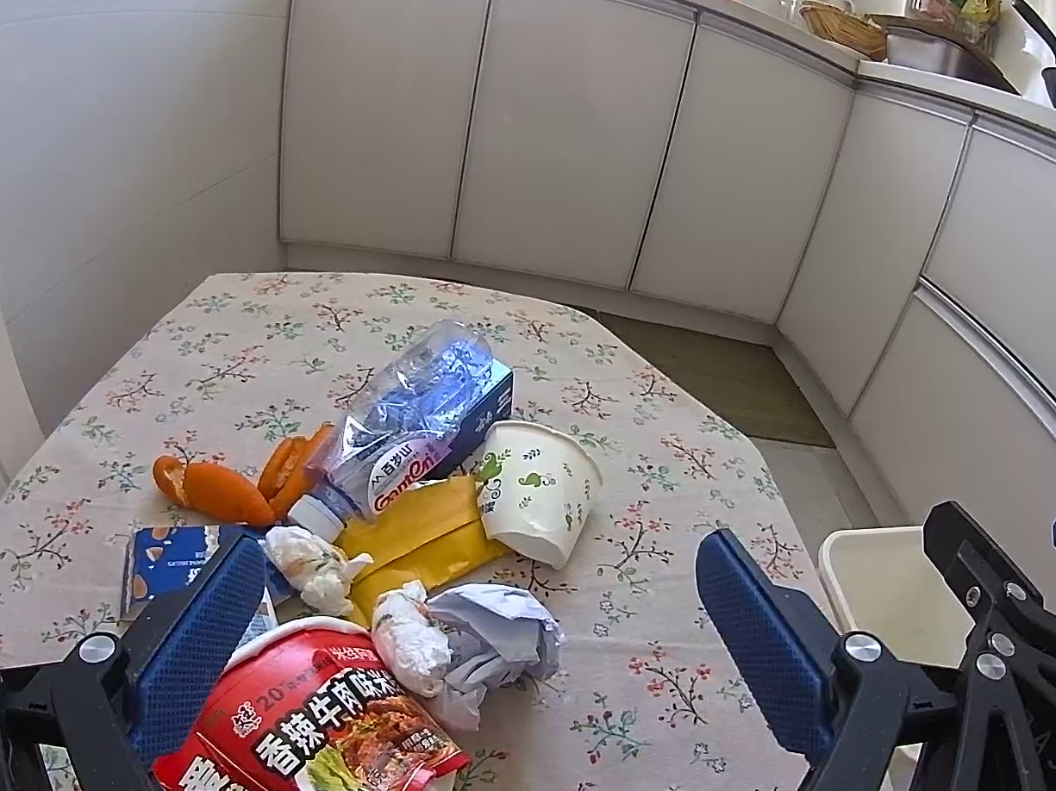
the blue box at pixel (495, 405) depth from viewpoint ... 16.0 inches
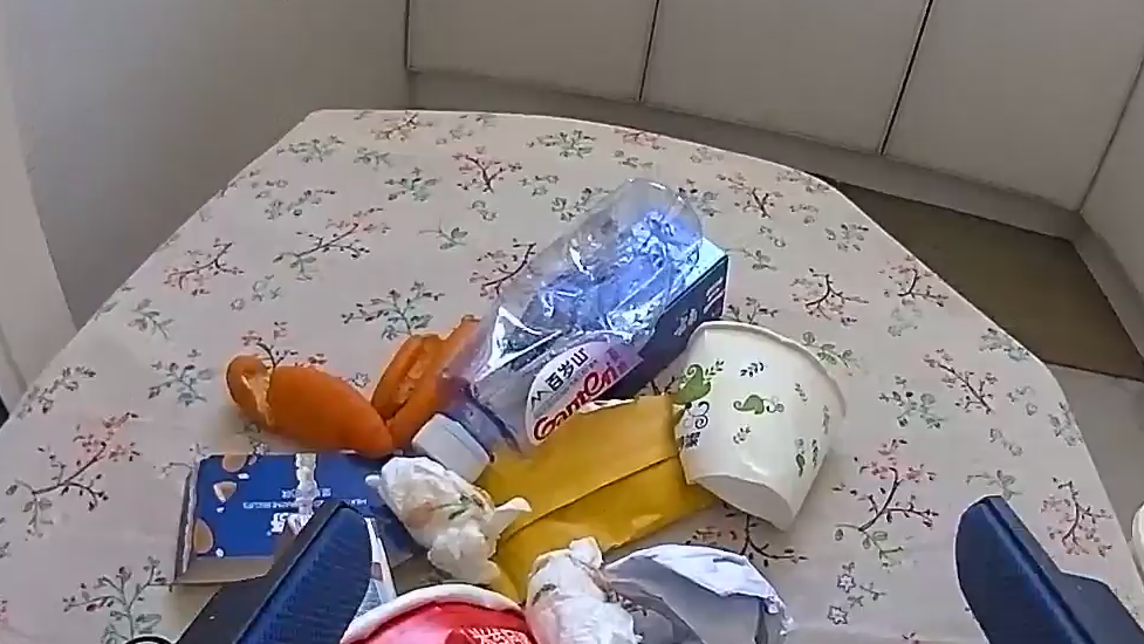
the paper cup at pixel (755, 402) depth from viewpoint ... 12.4 inches
